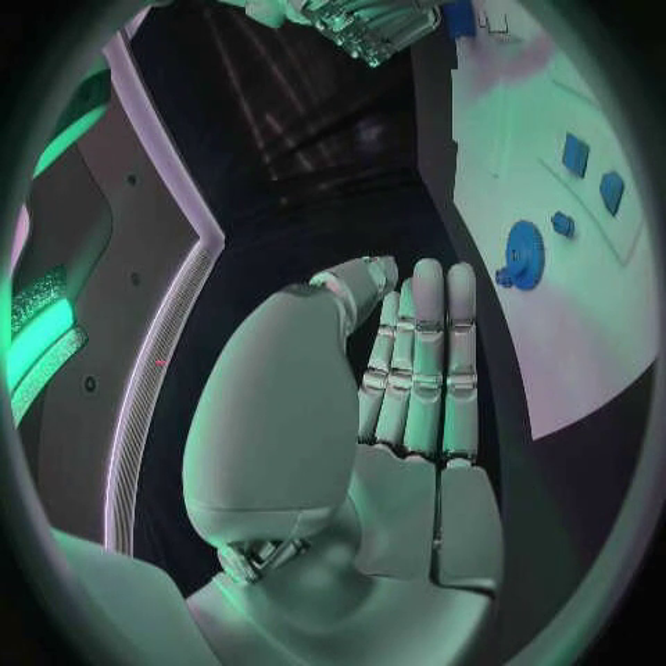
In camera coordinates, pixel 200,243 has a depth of 161.3 centimetres.
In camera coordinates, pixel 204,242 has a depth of 165.8 centimetres.
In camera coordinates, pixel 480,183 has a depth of 19.5 centimetres.
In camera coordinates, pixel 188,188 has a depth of 144.3 centimetres.
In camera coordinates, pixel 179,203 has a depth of 136.0 centimetres.
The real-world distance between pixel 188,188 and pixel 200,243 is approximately 56.4 centimetres.
